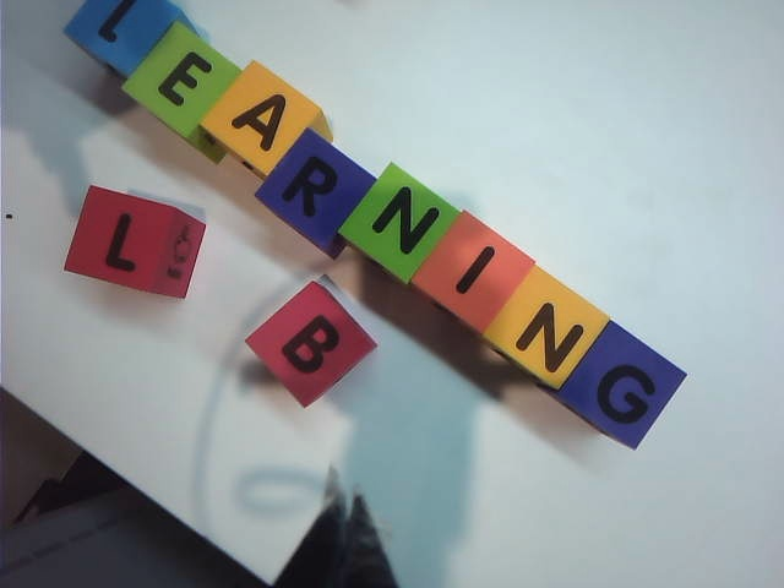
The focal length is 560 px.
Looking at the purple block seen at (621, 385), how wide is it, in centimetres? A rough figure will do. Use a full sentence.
A gripper closing on the purple block seen at (621, 385) needs an opening of about 5 centimetres.
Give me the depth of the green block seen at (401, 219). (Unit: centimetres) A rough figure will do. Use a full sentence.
From the lens, the green block seen at (401, 219) is about 31 centimetres away.
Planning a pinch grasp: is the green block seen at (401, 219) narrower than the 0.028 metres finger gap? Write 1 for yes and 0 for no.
0
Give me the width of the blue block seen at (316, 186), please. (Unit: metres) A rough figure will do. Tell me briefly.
The blue block seen at (316, 186) measures 0.05 metres across.
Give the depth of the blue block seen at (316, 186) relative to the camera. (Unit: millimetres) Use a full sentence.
Seen from the camera, the blue block seen at (316, 186) lies at a depth of 313 millimetres.
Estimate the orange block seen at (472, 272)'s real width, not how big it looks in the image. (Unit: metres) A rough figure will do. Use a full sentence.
For the orange block seen at (472, 272), the width is 0.05 metres.
